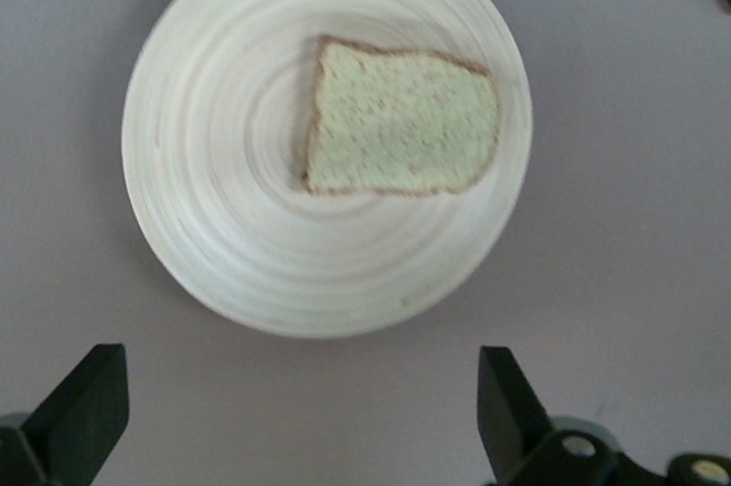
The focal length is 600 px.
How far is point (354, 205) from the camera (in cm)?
47.8
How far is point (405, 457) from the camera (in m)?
0.568
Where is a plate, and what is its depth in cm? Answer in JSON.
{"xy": [290, 263], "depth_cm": 46.5}
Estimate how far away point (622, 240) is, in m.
0.576
